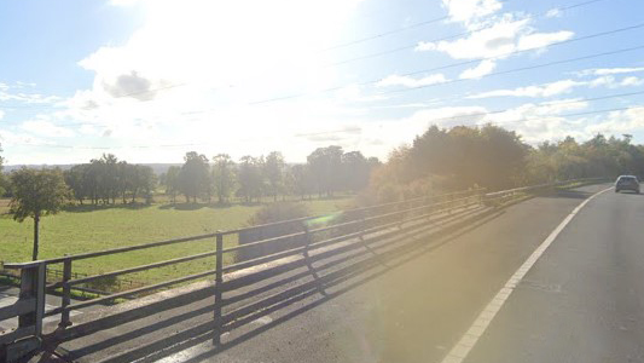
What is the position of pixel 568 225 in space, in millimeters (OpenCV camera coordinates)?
(10057, 1926, 20933)

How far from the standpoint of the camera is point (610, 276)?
11.0 metres

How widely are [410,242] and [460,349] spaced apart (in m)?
9.51

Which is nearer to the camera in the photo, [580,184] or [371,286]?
[371,286]

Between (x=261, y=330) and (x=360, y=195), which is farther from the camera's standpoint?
(x=360, y=195)

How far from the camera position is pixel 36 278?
17.5 feet

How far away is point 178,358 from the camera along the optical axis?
5.76 metres

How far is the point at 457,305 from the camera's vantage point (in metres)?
8.44

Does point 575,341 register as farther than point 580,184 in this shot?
No

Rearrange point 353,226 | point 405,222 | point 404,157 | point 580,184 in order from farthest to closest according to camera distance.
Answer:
point 580,184 > point 404,157 > point 405,222 > point 353,226

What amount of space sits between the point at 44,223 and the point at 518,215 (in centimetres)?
6679

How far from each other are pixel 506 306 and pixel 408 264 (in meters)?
4.11

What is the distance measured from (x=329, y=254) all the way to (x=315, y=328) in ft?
15.6

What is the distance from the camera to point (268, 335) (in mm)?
6761

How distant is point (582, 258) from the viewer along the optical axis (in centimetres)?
1323

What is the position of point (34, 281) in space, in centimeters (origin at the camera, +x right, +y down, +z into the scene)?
(-329, 115, 534)

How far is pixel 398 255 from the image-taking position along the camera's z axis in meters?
13.7

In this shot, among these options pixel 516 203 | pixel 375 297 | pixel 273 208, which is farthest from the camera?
pixel 273 208

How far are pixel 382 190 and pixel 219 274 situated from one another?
34.7 meters

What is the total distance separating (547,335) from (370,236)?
855 cm

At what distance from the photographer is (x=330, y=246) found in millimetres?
12953

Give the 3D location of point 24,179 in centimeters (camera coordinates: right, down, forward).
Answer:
(-2545, 1, 4025)

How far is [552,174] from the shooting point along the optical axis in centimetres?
7391
